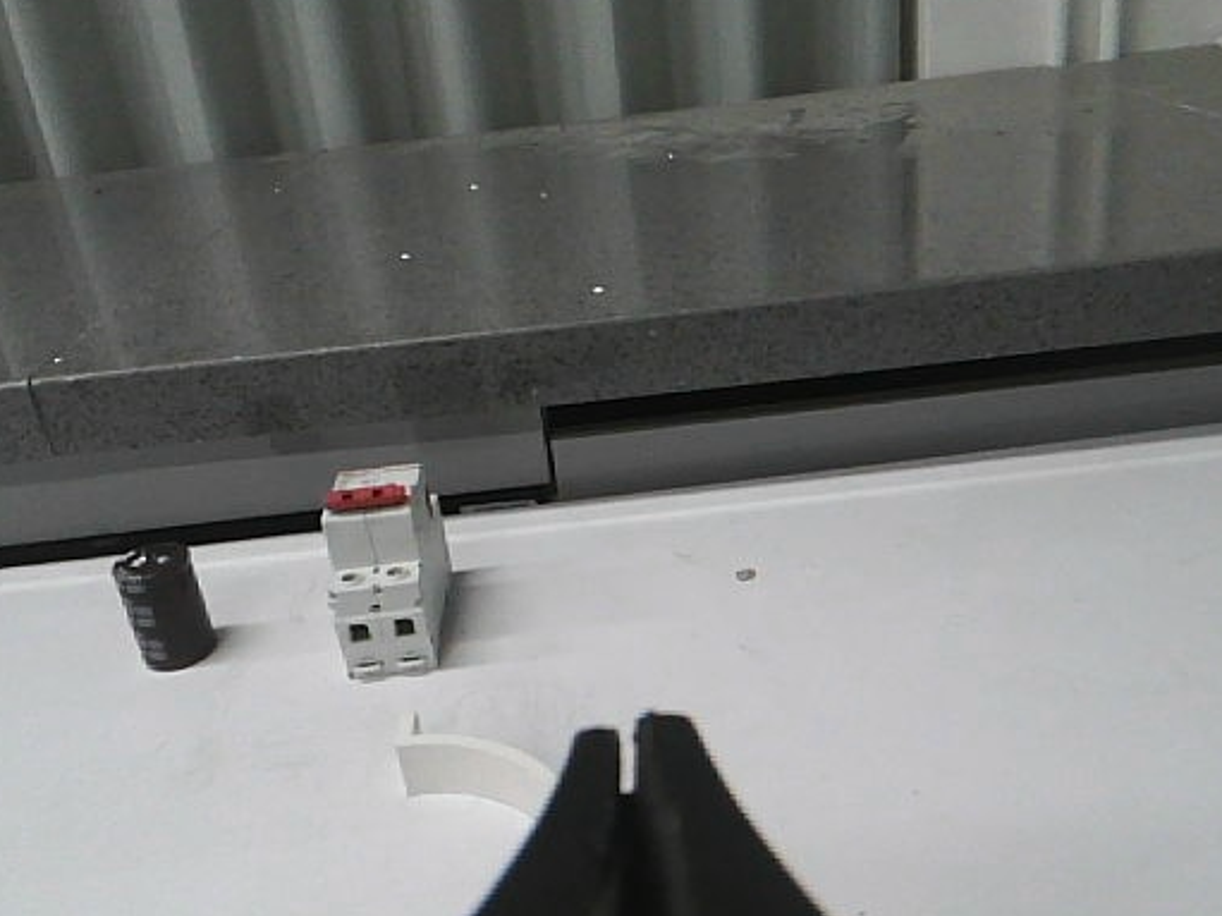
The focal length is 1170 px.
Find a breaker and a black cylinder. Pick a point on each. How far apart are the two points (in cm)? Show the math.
Breaker: pixel (386, 572), depth ≈ 46.1 cm
Black cylinder: pixel (163, 611), depth ≈ 48.1 cm
Offset in the image plane ≈ 9.6 cm
Depth offset = 48.1 − 46.1 = 2.0 cm
Distance = √(offset in the image plane² + depth offset²) = √(9.6² + 2.0²) = 9.8 cm
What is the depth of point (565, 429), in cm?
59.2
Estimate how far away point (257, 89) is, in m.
1.04
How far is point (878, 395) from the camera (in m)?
0.59
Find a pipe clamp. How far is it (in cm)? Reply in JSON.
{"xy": [472, 771], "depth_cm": 39.7}
